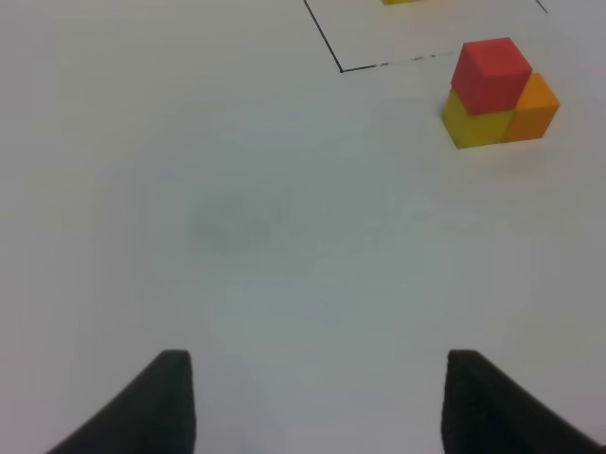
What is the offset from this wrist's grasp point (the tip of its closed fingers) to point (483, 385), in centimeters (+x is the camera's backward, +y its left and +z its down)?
(2.2, -2.7, -0.3)

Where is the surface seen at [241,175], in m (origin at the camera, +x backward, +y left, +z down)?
(-0.448, 0.052, -0.043)

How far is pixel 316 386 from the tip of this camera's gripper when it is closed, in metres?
0.227

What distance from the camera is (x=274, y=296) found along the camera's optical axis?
0.381 metres

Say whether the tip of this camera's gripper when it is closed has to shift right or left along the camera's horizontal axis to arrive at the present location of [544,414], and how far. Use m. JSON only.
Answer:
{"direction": "right", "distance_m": 0.035}

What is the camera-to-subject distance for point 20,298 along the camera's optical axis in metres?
0.373

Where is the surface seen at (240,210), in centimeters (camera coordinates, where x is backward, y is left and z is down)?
(-42.6, 5.1, -1.5)

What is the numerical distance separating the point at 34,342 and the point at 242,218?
0.515 feet

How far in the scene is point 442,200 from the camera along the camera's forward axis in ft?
1.442

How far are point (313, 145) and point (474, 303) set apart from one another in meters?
0.181

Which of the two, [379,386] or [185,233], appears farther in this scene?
[185,233]

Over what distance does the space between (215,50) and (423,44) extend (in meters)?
0.199

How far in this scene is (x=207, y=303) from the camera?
14.79 inches

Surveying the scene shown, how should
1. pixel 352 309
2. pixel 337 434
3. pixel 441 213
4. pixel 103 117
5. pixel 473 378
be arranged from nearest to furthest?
pixel 473 378
pixel 337 434
pixel 352 309
pixel 441 213
pixel 103 117

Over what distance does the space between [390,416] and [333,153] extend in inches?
8.54

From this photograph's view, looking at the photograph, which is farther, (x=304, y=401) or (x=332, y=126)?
(x=332, y=126)

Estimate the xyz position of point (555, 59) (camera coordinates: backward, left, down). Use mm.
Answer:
(-545, -232, -161)

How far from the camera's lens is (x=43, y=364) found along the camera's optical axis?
345 mm

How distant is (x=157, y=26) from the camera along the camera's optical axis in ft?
1.845

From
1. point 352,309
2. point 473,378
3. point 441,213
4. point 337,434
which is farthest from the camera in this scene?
point 441,213

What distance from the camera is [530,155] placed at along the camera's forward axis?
0.470 m

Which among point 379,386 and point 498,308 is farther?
point 498,308

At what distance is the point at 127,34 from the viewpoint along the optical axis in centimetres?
55.4

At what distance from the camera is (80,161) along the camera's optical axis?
452 mm

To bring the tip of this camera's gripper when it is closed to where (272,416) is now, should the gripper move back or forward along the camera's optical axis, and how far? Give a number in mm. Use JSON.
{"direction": "forward", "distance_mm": 206}

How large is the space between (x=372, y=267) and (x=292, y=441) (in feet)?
0.432

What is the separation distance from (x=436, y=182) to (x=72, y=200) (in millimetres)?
276
